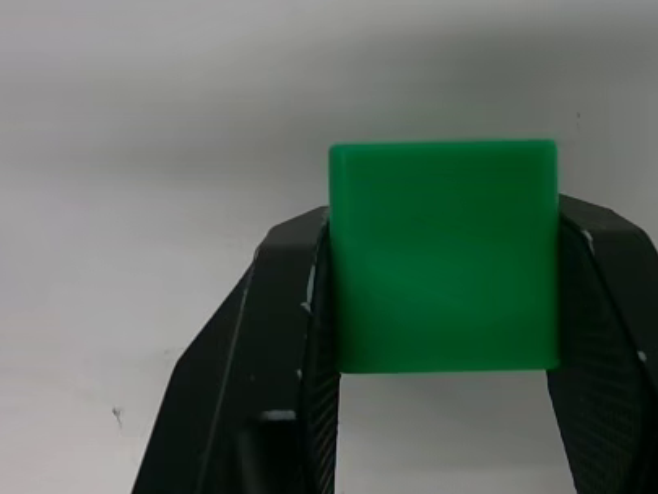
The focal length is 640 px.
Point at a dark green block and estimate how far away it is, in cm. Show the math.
Position in the image: (442, 226)
Endpoints: (443, 143), (443, 371)
Size in the image = 371 − 143 = 228 px
Actual size ≈ 2.8 cm
Distance from the camera = focal length × actual size / size in the image = 640 × 2.8 / 228 = 7.9 cm
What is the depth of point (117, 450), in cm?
10.5
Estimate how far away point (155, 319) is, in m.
0.103
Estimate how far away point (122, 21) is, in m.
0.103
